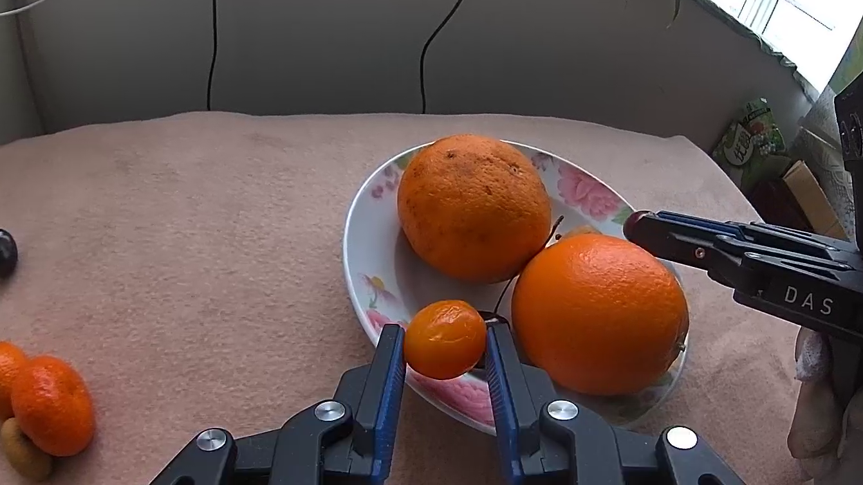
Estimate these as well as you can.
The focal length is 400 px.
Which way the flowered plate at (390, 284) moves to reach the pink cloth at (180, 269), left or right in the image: left.
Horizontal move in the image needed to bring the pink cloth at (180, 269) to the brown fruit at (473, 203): right.
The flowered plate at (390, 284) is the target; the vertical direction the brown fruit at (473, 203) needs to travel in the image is down.
